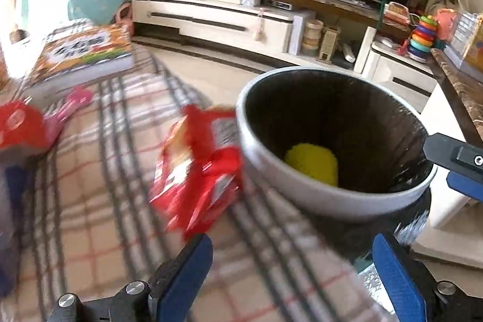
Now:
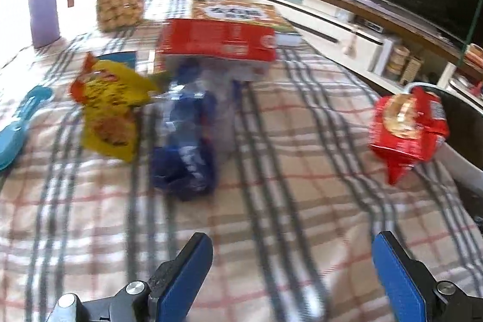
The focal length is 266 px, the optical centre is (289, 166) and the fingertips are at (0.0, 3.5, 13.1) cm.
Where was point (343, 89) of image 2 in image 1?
[155, 117]
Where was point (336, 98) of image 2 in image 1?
[141, 134]
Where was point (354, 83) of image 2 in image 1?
[175, 101]
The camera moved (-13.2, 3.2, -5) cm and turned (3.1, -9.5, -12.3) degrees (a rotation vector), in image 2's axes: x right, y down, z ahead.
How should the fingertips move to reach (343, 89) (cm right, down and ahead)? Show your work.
Same point in image 1: (155, 117)
Lens distortion: too large to triangulate
Estimated depth ≈ 28.1 cm
Right of the camera ≈ 6.0 cm
Down from the camera ≈ -8.5 cm
From the fingertips = (right, down, depth) - fingertips = (6.0, -8.5, 28.1) - (0.0, 3.5, 13.1) = (6.0, -12.0, 15.0) cm
Is that point where the fingertips would close? no
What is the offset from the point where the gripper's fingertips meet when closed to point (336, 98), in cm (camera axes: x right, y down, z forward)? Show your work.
Same point in image 1: (141, 134)
Lens distortion: too large to triangulate
Estimated depth ≈ 26.9 cm
Right of the camera ≈ 4.9 cm
Down from the camera ≈ -7.2 cm
From the fingertips = (right, down, depth) - fingertips = (4.9, -7.2, 26.9) - (0.0, 3.5, 13.1) = (4.9, -10.7, 13.8) cm
Is that point where the fingertips would close? no
